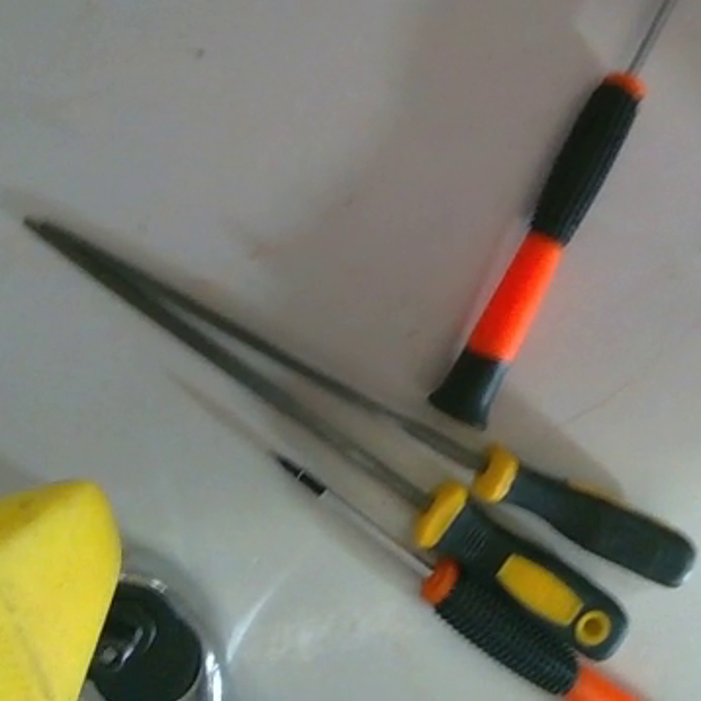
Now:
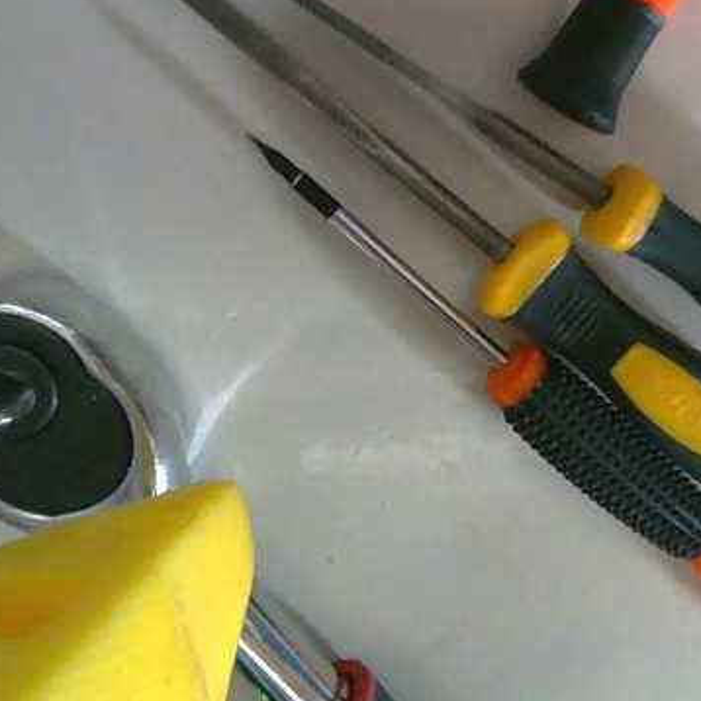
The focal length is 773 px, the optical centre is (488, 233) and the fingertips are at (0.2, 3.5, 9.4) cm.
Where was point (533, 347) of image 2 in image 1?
[448, 563]
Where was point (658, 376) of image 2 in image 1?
[527, 574]
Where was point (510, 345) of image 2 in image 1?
[435, 562]
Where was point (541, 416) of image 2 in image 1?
[457, 607]
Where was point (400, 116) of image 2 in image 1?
[360, 429]
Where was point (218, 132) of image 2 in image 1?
[251, 451]
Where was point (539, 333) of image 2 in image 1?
[452, 554]
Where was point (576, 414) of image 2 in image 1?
[479, 604]
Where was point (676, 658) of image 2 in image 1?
out of view
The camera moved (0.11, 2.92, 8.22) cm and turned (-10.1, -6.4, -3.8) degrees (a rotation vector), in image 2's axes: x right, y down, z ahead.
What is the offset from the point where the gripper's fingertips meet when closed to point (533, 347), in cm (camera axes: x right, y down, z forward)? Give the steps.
Match in image 1: (448, 563)
Lens distortion: small
Without the rotation = (448, 563) rotated by (10.1, 6.4, 3.8) degrees = (518, 411)
Disparity in y = 411 - 347 = 64 px
Pixels from centre = 411 - 233 = 178 px
Depth = (focal length * move down - pixels from centre * move ahead) / disparity = (773 * 2.92 - 178 * 8.22) / 64 = (2257.16 - 1463.16) / 64 = 794 / 64 = 12.4 cm
Right of the camera = (x - centre x) * depth / focal length = (533 - 488) * 12.4 / 773 = 0.7 cm
Down from the camera = (y - centre y) * depth / focal length = (347 - 233) * 12.4 / 773 = 1.8 cm
From the fingertips = (right, down, depth) - fingertips = (0.7, 1.8, 12.4) - (0.2, 3.5, 9.4) = (0.5, -1.7, 3.0) cm
If I closed now, would that point be between the fingertips? no
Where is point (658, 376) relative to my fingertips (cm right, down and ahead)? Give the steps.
Match in image 1: (527, 574)
Lens distortion: small
Without the rotation = (527, 574) rotated by (10.1, 6.4, 3.8) degrees = (592, 428)
Disparity in x = 592 - 658 = -66 px
Pixels from centre = 592 - 488 = 104 px
Depth = (focal length * move right - pixels from centre * move ahead) / disparity = (773 * 0.11 - 104 * 8.22) / (-66) = (85.03 - 854.88) / (-66) = -769.85 / (-66) = 11.7 cm
Right of the camera = (x - centre x) * depth / focal length = (658 - 488) * 11.7 / 773 = 2.6 cm
Down from the camera = (y - centre y) * depth / focal length = (376 - 233) * 11.7 / 773 = 2.2 cm
From the fingertips = (right, down, depth) - fingertips = (2.6, 2.2, 11.7) - (0.2, 3.5, 9.4) = (2.4, -1.3, 2.3) cm
If I closed now, would that point be between the fingertips? no
